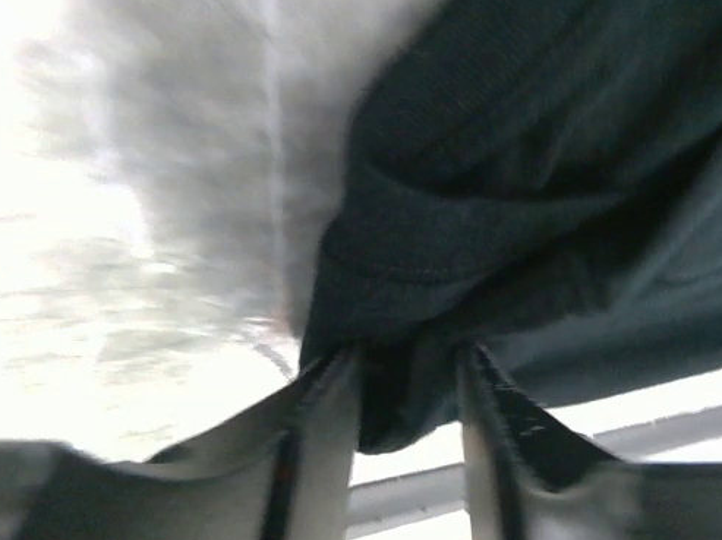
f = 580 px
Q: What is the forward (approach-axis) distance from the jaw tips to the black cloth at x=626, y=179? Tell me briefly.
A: The black cloth at x=626, y=179: 0.01 meters.
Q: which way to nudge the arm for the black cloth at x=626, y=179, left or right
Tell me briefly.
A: Right, as far as I can tell.
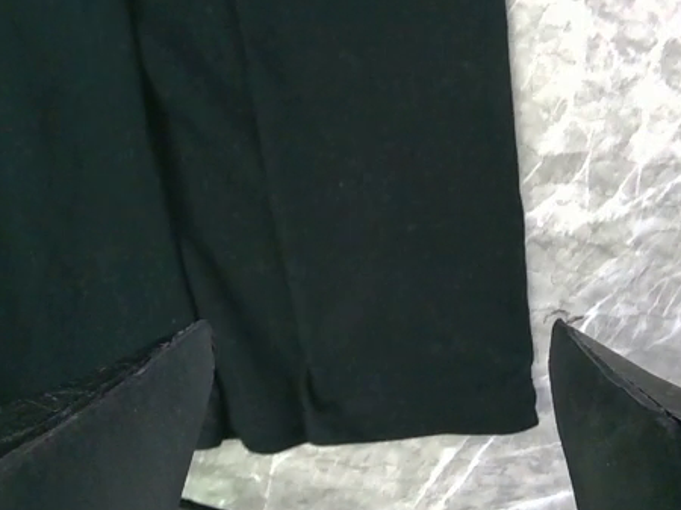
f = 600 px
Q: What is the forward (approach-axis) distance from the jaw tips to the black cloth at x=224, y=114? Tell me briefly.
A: The black cloth at x=224, y=114: 0.12 meters.
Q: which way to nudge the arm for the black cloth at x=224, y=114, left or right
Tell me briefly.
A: Left, as far as I can tell.
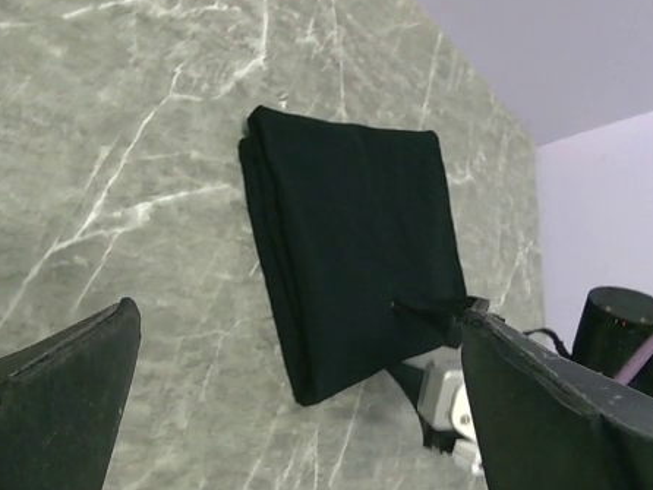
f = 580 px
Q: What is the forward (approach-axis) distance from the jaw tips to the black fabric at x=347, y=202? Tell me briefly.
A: The black fabric at x=347, y=202: 0.30 meters.
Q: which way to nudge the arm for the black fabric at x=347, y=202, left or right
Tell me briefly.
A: Right, as far as I can tell.
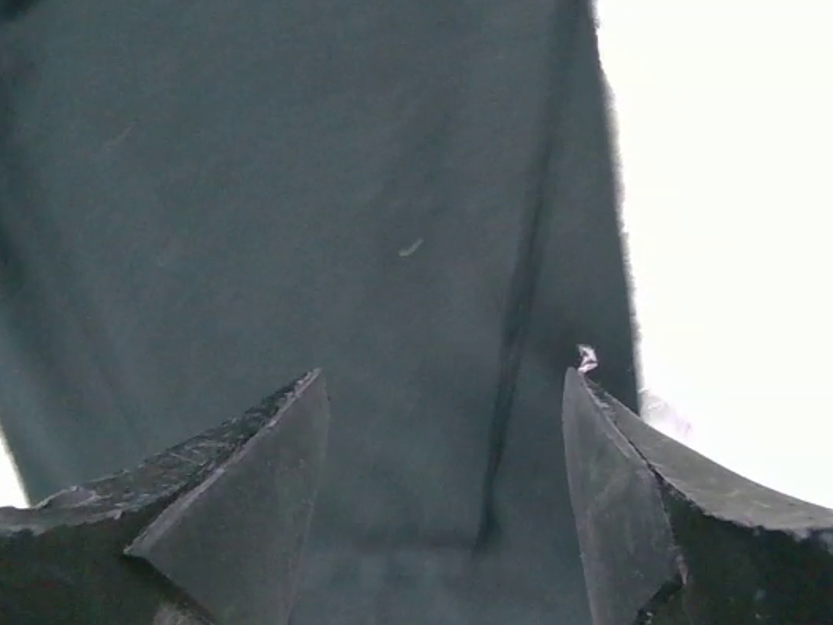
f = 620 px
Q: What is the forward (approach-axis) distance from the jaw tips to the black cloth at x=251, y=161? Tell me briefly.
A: The black cloth at x=251, y=161: 0.10 meters.
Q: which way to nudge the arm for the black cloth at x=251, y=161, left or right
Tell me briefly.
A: Left, as far as I can tell.
